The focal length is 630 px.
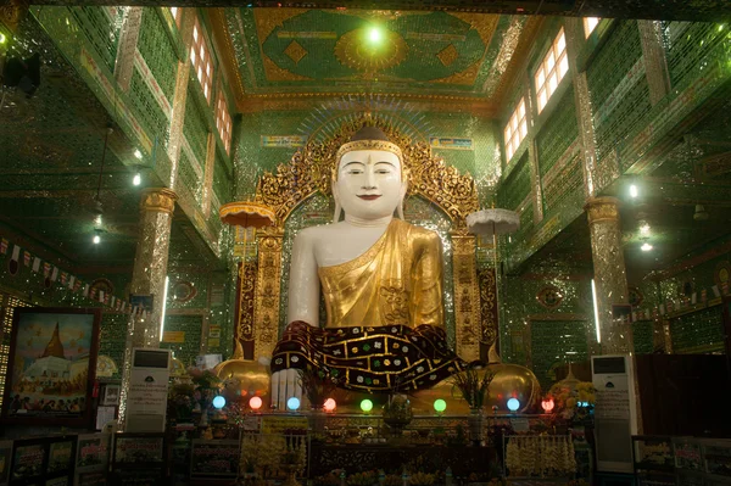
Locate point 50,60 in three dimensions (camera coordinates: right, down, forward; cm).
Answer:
(-239, -139, 476)

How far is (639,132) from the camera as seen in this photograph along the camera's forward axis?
6309 mm

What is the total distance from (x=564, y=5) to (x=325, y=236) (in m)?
5.68

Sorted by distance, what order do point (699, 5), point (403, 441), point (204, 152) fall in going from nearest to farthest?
1. point (699, 5)
2. point (403, 441)
3. point (204, 152)

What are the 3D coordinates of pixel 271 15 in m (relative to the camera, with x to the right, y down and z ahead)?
(-1.41, -3.41, 9.37)

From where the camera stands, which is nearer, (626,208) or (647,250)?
(626,208)

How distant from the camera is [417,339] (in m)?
7.95

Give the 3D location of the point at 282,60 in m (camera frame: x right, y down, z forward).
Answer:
(-1.40, -3.05, 10.46)

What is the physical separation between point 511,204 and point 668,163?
442 cm

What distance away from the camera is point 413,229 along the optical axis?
946 cm

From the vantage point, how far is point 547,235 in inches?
347

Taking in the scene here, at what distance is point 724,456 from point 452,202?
7.18 metres

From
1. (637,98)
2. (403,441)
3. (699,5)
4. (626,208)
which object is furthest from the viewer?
(626,208)

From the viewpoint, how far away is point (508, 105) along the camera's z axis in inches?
436

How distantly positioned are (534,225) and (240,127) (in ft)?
17.9

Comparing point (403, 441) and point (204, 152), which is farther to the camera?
point (204, 152)

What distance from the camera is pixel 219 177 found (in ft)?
33.9

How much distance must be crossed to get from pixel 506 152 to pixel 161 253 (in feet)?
21.8

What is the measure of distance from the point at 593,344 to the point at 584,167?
3827 mm

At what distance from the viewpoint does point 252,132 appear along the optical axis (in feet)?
37.0

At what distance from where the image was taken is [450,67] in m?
10.6

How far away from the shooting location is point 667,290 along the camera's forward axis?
33.7ft

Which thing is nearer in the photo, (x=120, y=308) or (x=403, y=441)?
(x=403, y=441)
